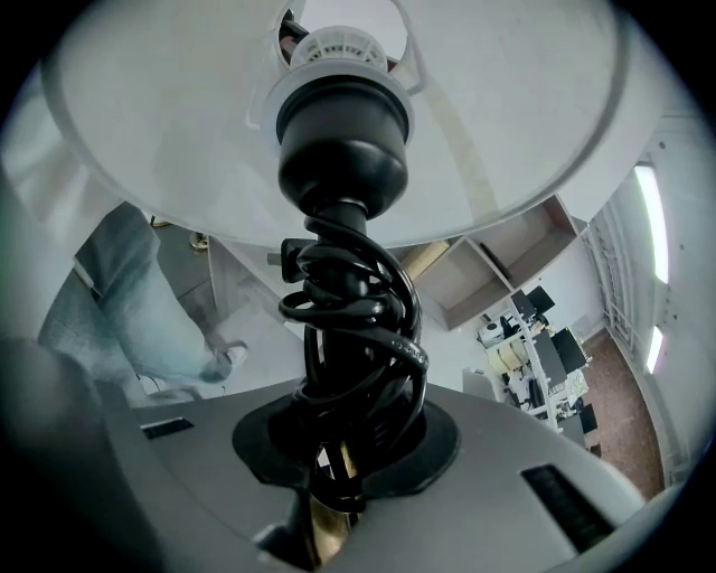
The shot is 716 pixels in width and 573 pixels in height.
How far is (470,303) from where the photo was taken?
619 mm

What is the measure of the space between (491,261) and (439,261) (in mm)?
173

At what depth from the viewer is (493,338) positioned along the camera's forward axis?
2437 mm

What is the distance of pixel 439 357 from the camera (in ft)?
1.768

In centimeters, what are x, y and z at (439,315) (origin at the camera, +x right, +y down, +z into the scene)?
(34.8, 12.9, 68.0)

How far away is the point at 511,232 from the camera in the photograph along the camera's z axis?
0.461 m

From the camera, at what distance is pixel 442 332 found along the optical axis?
0.630 meters

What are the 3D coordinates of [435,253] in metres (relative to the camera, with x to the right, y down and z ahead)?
(0.230, -0.093, 0.470)

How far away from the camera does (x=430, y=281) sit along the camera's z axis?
694 mm

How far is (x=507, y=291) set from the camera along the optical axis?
470 mm

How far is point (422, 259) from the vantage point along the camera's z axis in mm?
498
